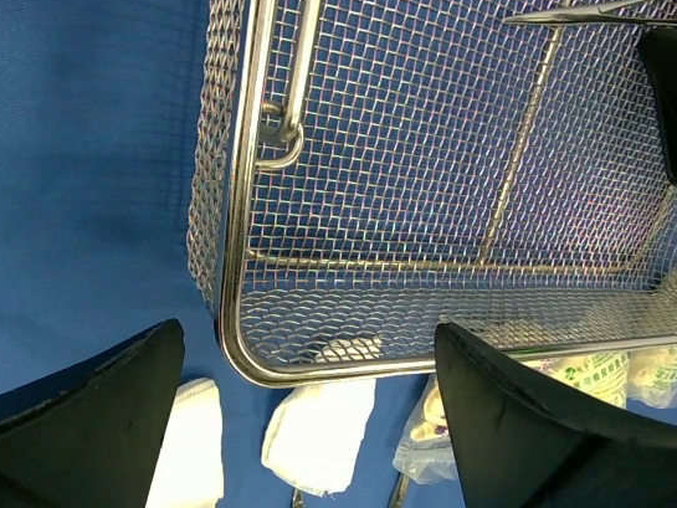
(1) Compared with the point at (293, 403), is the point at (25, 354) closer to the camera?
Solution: Yes.
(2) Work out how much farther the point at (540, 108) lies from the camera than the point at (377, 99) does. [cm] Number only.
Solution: 4.4
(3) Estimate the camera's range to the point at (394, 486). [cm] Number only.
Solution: 31.2
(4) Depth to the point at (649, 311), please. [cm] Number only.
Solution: 30.1
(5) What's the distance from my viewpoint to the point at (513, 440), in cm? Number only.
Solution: 8.7
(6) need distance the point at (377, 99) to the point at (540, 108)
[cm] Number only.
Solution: 9.6
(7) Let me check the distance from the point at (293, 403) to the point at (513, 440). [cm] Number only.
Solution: 14.9
